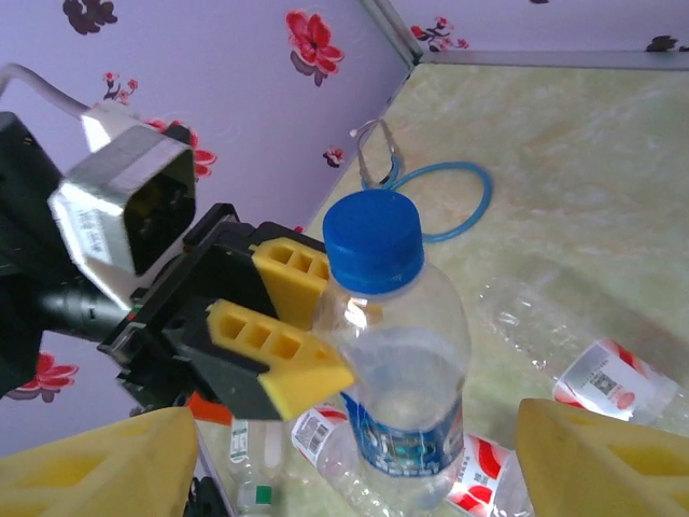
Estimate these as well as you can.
If I'm looking through this camera, how far away is the blue cap at (371, 226)?
[A] 64 millimetres [B] 18 millimetres [C] 34 millimetres [D] 121 millimetres
Answer: D
what is distance of the blue-capped bottle at (389, 309) to the camera
[A] 553 millimetres [B] 132 millimetres [C] 65 millimetres [D] 270 millimetres
Answer: B
Not the length, the width: how wide is the blue cap at (371, 226)?
[A] 28 millimetres [B] 8 millimetres [C] 15 millimetres
Answer: A
